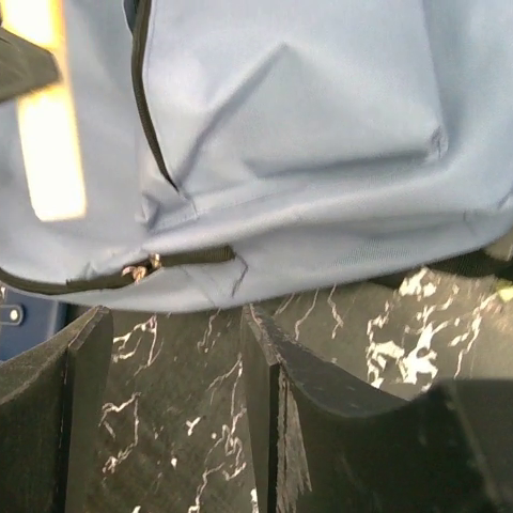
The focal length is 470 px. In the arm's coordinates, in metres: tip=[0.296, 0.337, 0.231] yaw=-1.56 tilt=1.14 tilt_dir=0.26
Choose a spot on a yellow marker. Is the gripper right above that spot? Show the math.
Yellow marker: pixel (45, 20)
Going straight down, the gripper lands at: (323, 336)
Error right in the image: about -0.051 m
Error up in the image: about 0.118 m
Image right, in the arm's axes = (cos(yaw), sin(yaw)) = (cos(-1.56), sin(-1.56)) = (0.011, -1.000)
Image up, in the arm's axes = (-sin(yaw), cos(yaw)) = (1.000, 0.011)
Move = error right * image right + error up * image up = -0.051 * (0.011, -1.000) + 0.118 * (1.000, 0.011) = (0.117, 0.052) m
Goal = tip + move = (0.296, 0.337) + (0.117, 0.052) = (0.413, 0.389) m
Distance to move = sqrt(0.117^2 + 0.052^2) = 0.128 m
Lined up (within 0.02 m)? 0.128 >= 0.02, so no
